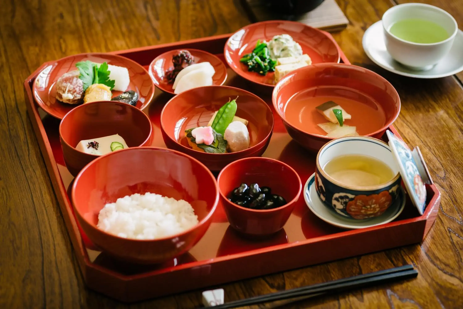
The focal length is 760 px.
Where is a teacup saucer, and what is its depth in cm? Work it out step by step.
Position in the image: (349, 222)
Endpoints: (305, 202), (397, 216)
Span in the image = √((397 − 305)² + (216 − 202)²) = 93 px
Real span ≈ 8.7 cm
Depth = focal length × real span ÷ span in the image = 760 × 8.7 ÷ 93 = 71.1 cm
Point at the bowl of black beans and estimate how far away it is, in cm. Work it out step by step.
Position in the image: (259, 194)
Endpoints: (221, 197), (301, 189)
Span in the image = √((301 − 221)² + (197 − 189)²) = 80 px
Real span ≈ 7.4 cm
Depth = focal length × real span ÷ span in the image = 760 × 7.4 ÷ 80 = 70.3 cm
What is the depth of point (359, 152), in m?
0.736
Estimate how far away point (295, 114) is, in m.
0.832
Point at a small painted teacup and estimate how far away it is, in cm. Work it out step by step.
Position in the image: (353, 194)
Endpoints: (340, 138), (371, 216)
Span in the image = √((371 − 340)² + (216 − 138)²) = 84 px
Real span ≈ 7.6 cm
Depth = focal length × real span ÷ span in the image = 760 × 7.6 ÷ 84 = 68.8 cm
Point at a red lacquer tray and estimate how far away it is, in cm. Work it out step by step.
Position in the image: (221, 237)
Endpoints: (54, 187), (421, 240)
Span in the image = √((421 − 54)² + (240 − 187)²) = 371 px
Real span ≈ 33.6 cm
Depth = focal length × real span ÷ span in the image = 760 × 33.6 ÷ 371 = 68.8 cm
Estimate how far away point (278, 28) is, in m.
0.971
